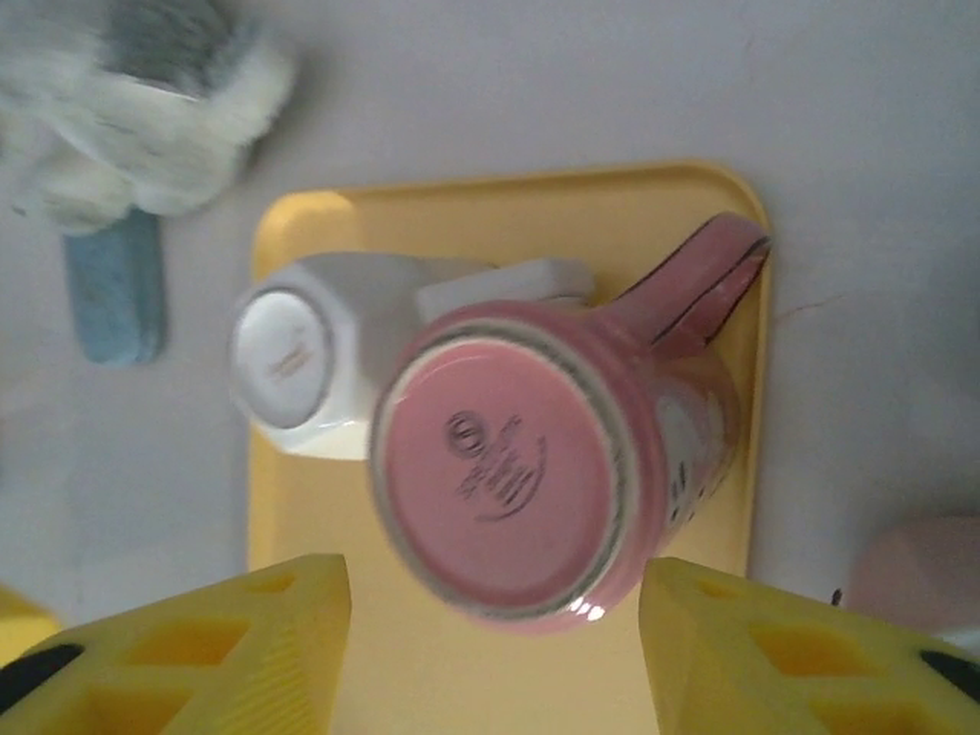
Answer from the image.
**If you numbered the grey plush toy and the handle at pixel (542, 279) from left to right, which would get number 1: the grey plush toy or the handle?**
the grey plush toy

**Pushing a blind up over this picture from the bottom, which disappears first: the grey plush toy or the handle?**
the handle

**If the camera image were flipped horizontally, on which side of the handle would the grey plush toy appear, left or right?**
right

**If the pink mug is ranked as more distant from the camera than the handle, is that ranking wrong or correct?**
wrong

